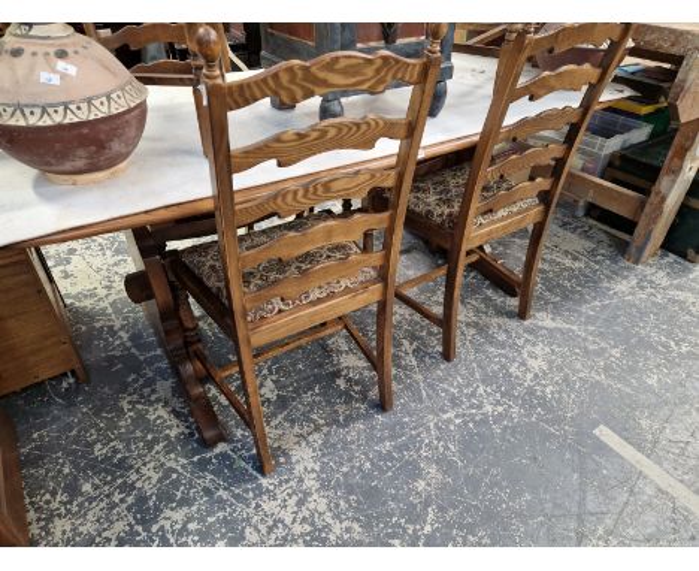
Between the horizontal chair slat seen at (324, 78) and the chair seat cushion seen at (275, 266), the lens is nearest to the horizontal chair slat.
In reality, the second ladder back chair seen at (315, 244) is 0.40 m wide.
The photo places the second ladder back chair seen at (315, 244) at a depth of 1.32 m.
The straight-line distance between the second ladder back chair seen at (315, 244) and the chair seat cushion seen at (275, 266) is 0.22 m.
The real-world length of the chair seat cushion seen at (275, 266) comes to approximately 0.44 m.
